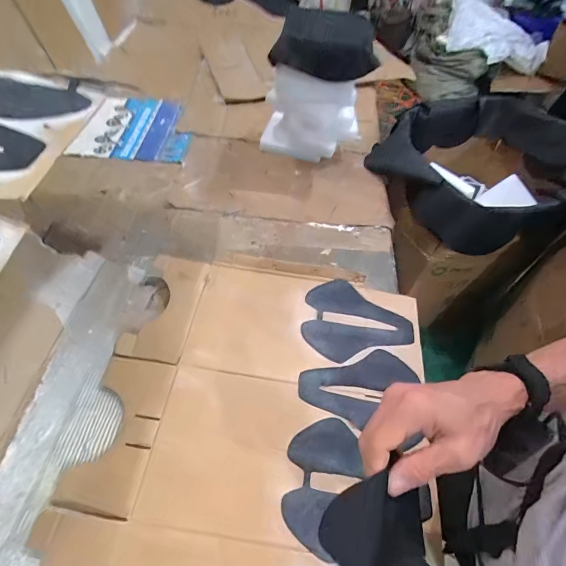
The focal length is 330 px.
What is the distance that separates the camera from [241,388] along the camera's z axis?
0.609 m

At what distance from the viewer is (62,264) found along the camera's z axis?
0.696 metres

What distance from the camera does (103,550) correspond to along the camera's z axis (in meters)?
0.474

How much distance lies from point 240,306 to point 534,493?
0.538 meters

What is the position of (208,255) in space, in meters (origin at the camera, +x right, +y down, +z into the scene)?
(-0.200, -0.074, 0.875)

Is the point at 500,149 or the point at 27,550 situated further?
the point at 500,149

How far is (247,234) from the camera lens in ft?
2.949

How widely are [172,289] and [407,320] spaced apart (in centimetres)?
52.7

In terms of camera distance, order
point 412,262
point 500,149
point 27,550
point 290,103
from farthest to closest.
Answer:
1. point 500,149
2. point 412,262
3. point 290,103
4. point 27,550

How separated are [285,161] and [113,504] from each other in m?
1.001

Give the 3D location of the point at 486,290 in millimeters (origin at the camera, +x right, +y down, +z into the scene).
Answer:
(753, 27, 1215)

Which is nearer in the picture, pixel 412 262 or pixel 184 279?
pixel 184 279

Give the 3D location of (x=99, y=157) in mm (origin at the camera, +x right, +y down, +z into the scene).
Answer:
(-622, -424, 1109)

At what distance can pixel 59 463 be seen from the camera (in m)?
0.527

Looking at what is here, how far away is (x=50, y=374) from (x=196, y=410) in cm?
28.4

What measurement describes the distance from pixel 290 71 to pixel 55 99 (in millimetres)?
609

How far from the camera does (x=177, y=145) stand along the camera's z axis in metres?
1.126

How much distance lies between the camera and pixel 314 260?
2.906 feet

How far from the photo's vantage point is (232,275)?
753 millimetres

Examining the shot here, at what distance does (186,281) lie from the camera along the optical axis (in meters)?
0.739

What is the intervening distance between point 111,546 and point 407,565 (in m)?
0.442

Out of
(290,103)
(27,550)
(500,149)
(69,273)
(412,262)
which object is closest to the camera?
(27,550)
